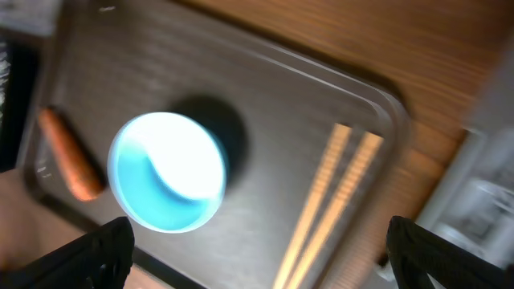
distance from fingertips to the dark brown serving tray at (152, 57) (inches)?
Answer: About 10.5 inches
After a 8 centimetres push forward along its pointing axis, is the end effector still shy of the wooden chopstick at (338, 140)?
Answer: Yes
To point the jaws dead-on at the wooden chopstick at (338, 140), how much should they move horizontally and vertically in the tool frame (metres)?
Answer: 0.082 metres to the right, 0.033 metres down
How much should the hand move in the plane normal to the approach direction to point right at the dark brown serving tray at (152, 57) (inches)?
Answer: 4.6 inches to the left, 1.5 inches up
